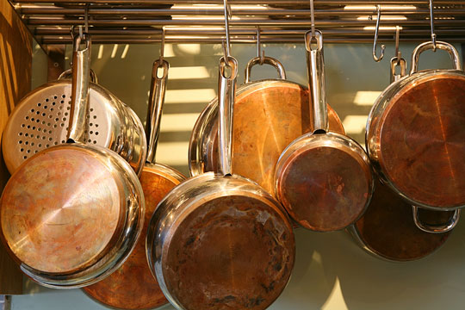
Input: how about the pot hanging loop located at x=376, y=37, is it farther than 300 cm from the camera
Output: no
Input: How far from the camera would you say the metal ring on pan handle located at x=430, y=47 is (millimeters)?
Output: approximately 1346 mm
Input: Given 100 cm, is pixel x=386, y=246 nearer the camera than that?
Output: no
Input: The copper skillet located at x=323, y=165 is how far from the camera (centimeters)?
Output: approximately 126.9 cm
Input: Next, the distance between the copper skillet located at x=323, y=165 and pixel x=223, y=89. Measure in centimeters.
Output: approximately 18.7 cm
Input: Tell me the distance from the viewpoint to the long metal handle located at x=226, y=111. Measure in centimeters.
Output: approximately 123.5 cm
